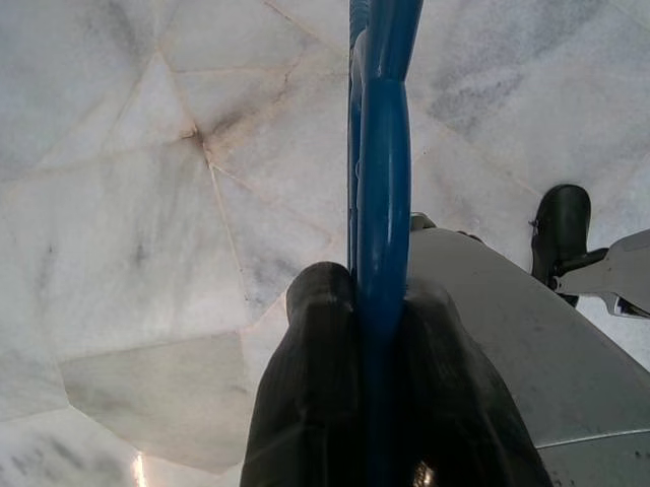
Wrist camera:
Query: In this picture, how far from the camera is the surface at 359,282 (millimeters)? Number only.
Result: 73
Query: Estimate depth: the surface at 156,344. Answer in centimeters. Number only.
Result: 69.8
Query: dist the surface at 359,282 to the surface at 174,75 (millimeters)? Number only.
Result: 656
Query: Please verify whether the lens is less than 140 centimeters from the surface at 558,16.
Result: Yes.
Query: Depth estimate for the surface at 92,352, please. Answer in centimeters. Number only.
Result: 71.3
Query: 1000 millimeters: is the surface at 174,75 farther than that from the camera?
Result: No.
